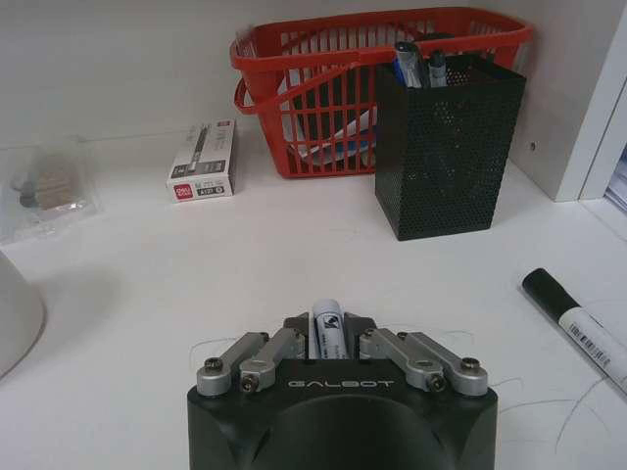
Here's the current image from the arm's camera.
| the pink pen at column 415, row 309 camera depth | not found |
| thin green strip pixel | not visible |
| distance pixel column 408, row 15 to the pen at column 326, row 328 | 38.0 centimetres |
